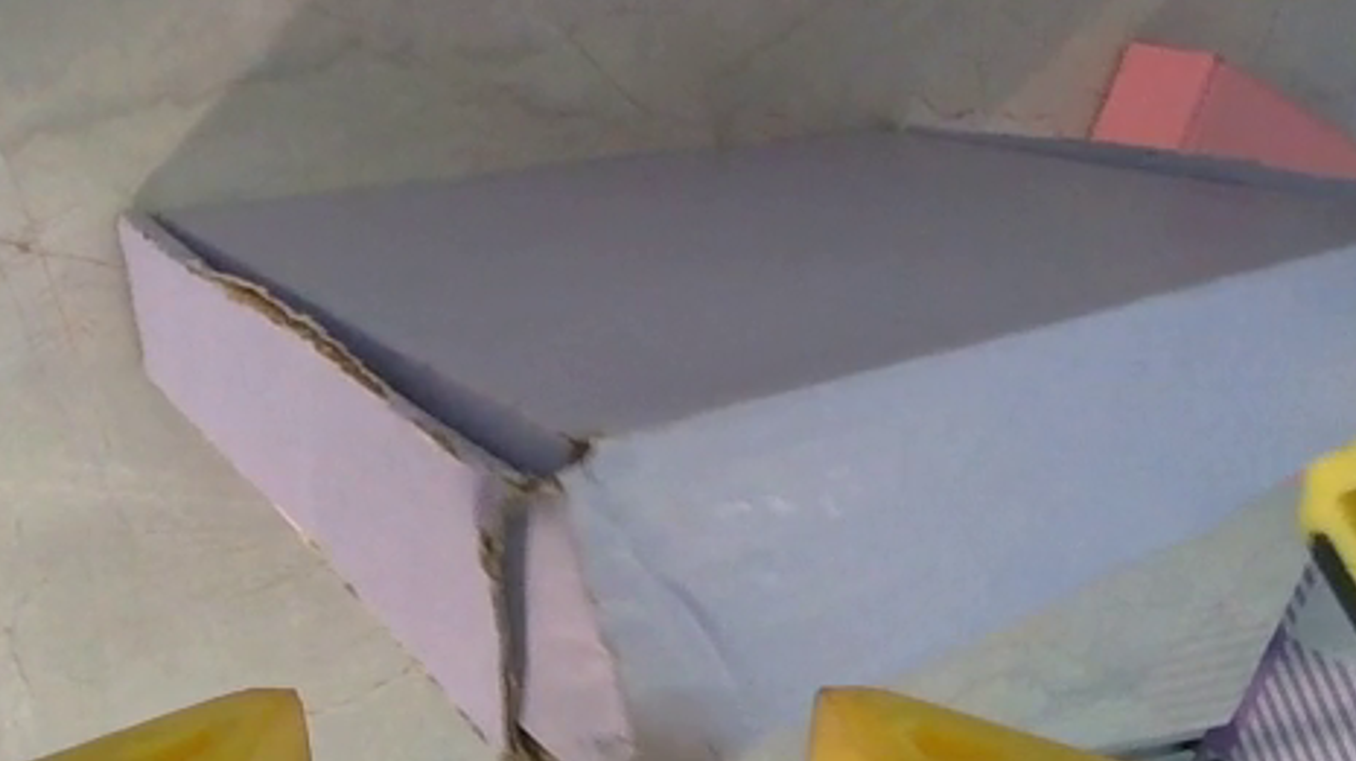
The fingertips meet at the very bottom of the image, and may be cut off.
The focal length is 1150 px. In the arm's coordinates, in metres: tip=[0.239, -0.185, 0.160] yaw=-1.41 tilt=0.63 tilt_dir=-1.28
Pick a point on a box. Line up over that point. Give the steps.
Box: at (678, 441)
Where the gripper would land: (436, 630)
Gap right in the picture ≈ 0.018 m
Gap up in the picture ≈ 0.019 m
Picture right, in the arm's axes = (cos(yaw), sin(yaw)) = (cos(-1.41), sin(-1.41)) = (0.160, -0.987)
Picture up, in the arm's axes = (-sin(yaw), cos(yaw)) = (0.987, 0.160)
Move = gap right × picture right + gap up × picture up = 0.018 × (0.160, -0.987) + 0.019 × (0.987, 0.160) = (0.022, -0.015) m
New position = tip + move = (0.239, -0.185) + (0.022, -0.015) = (0.261, -0.200) m
Distance to move = √(0.022² + (-0.015)²) = 0.027 m
Lined up to begin with (within 0.02 m)? 0.027 ≥ 0.02, so no
